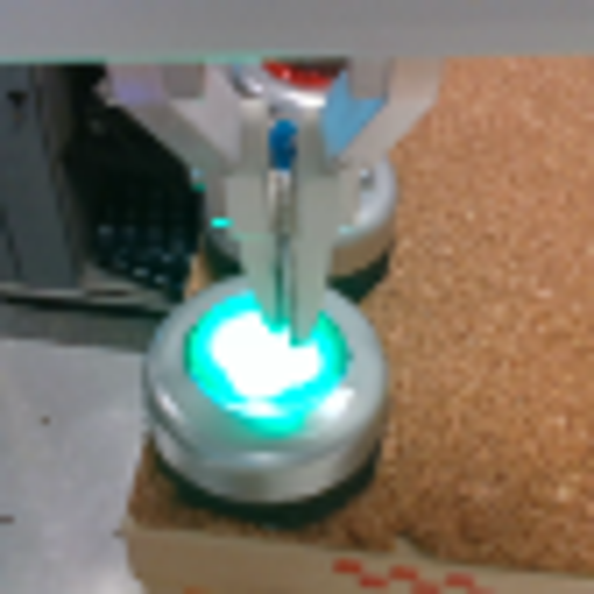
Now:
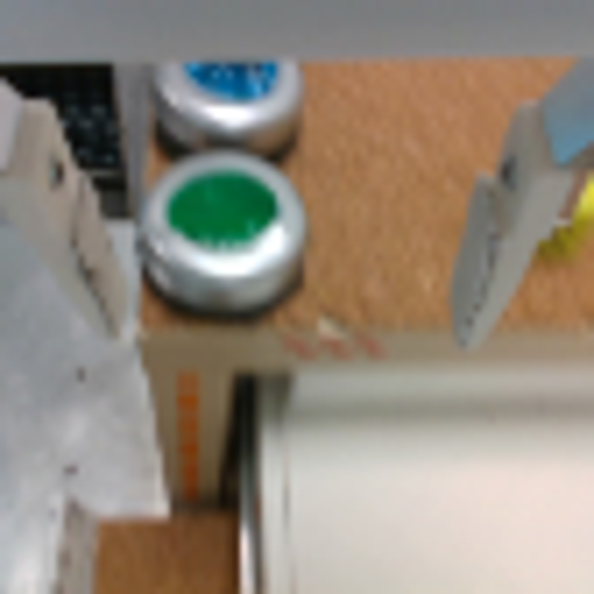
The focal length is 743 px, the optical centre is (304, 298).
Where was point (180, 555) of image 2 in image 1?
out of view
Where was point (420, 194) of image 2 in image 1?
[553, 357]
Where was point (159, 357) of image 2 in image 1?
[153, 558]
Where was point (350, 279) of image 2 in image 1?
[446, 473]
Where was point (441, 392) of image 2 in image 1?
out of view
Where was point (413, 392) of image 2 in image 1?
out of view
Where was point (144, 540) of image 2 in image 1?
out of view
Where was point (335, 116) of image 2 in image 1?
[439, 241]
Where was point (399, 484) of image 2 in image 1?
out of view
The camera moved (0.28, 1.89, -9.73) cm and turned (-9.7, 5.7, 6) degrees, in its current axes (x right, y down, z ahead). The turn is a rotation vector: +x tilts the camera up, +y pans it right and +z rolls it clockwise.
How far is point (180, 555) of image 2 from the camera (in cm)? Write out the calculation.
In image 1: out of view, so can't triangulate
Estimated depth ~ 47.2 cm
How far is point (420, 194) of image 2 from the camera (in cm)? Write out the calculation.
In image 1: (553, 357)
Lens distortion: small
With the camera's turn undone = (553, 357) rotated by (9.7, -5.7, -6) degrees = (472, 209)
Shift in x = 472 - 420 = 52 px
Pixels from centre = 472 - 304 = 168 px
Depth = (focal length * move right - pixels from centre * move ahead) / shift = (743 * 0.28 - 168 * (-9.73)) / 52 = (208.04 - (-1634.64)) / 52 = 1842.68 / 52 = 35.4 cm
